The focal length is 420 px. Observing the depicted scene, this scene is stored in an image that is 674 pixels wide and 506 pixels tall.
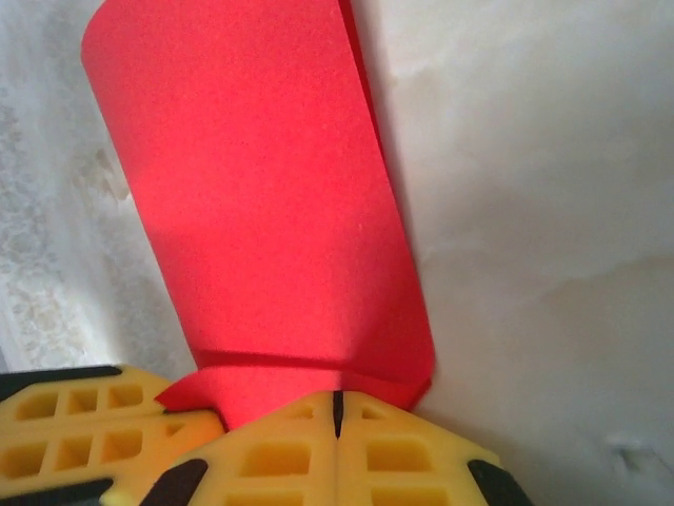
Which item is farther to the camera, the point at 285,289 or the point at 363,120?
the point at 285,289

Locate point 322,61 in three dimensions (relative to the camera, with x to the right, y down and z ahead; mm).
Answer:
(-3, -35, 73)

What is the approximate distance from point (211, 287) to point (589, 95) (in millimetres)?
102

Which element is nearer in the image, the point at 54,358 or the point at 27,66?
the point at 27,66

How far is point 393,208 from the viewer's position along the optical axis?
0.241ft

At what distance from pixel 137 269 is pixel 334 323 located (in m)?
0.105

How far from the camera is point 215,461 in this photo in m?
0.063

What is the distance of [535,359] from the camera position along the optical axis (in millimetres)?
64

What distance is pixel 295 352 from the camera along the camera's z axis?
0.103 metres

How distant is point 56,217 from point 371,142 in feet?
0.694

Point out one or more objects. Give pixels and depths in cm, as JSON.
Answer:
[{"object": "paper", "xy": [263, 190], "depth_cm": 9.3}]

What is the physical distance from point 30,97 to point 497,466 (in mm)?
242

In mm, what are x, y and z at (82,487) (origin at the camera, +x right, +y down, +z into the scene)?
(-65, 59, 105)

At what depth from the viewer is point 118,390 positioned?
0.138m

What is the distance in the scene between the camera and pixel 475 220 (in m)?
0.065

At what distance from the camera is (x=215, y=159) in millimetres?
102

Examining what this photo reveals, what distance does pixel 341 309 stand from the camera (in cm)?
8.8

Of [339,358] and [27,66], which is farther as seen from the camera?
[27,66]
